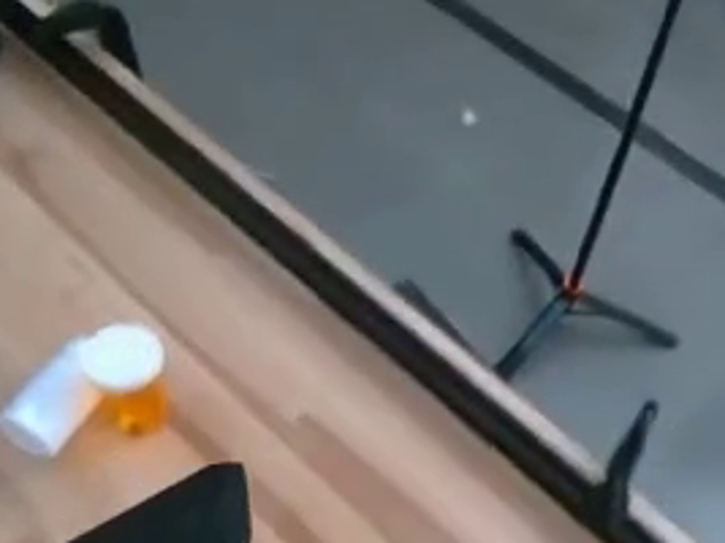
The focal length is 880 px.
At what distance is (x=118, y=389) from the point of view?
0.52m

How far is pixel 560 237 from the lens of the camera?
6.085 feet

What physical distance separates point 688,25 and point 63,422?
7.371ft

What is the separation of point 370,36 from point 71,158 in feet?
5.34

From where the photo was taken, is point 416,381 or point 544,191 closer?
point 416,381

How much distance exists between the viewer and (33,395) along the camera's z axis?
1.794ft

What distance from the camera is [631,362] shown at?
5.411 feet

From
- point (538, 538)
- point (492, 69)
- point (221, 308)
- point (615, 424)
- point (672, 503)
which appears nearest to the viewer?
point (538, 538)

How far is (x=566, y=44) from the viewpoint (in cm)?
228.4

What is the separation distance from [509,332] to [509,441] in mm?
1135

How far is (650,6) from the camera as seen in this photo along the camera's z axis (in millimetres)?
2418

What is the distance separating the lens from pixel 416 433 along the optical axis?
1.902ft

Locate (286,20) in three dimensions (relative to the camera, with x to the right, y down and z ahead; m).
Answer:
(-0.180, -0.617, 2.273)

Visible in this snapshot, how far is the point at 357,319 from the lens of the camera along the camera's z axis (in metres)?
0.63

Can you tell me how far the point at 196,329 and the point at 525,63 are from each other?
1.77 m

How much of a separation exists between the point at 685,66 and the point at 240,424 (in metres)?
2.02

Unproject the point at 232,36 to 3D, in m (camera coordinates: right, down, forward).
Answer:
(-0.305, -0.560, 2.221)

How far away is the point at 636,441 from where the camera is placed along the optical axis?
0.53 meters

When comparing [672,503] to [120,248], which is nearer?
[120,248]

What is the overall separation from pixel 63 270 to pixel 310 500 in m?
0.25

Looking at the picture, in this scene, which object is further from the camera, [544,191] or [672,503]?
[544,191]

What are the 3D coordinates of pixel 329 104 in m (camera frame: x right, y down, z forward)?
(-0.068, -0.379, 2.085)

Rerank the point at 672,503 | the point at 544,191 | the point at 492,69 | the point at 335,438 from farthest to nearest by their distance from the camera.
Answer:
the point at 492,69 → the point at 544,191 → the point at 672,503 → the point at 335,438
